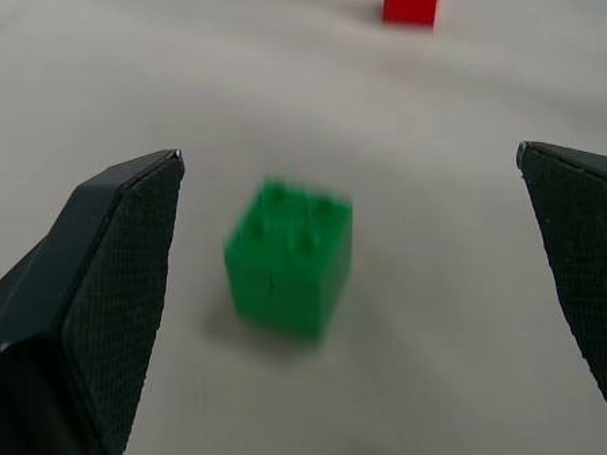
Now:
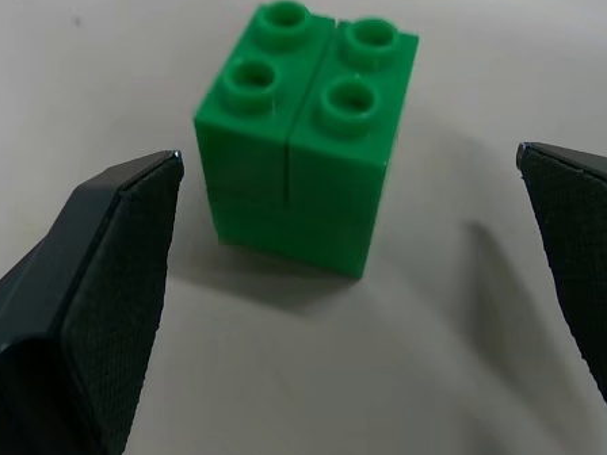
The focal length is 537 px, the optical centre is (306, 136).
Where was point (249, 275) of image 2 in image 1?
[251, 341]
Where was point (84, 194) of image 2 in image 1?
on the gripper
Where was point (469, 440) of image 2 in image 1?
out of view
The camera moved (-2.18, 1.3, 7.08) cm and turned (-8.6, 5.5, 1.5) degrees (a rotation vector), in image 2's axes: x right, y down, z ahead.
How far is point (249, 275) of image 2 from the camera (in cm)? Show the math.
Match in image 1: (251, 341)
Lens distortion: small
Without the rotation = (251, 341) rotated by (8.6, -5.5, -1.5) degrees = (206, 257)
Disparity in x = 206 - 249 = -43 px
Pixels from centre = 206 - 306 = -100 px
Depth = (focal length * move right - pixels from centre * move ahead) / disparity = (537 * (-2.18) - (-100) * 7.08) / (-43) = (-1170.66 - (-708)) / (-43) = -462.66 / (-43) = 10.8 cm
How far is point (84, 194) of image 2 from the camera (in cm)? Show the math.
Match in image 1: it moves with the camera, so can't triangulate
Estimated depth: about 7.7 cm
